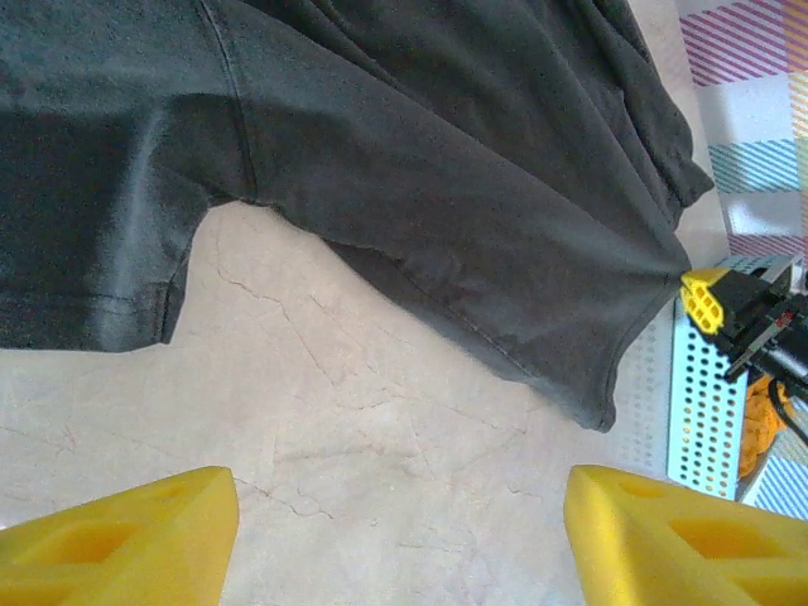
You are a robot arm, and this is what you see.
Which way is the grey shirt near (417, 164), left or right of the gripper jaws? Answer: Right, judging by the image.
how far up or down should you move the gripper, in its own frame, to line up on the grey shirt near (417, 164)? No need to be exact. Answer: It's 0.02 m up.
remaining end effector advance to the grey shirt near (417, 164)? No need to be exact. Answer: It's 0.21 m.
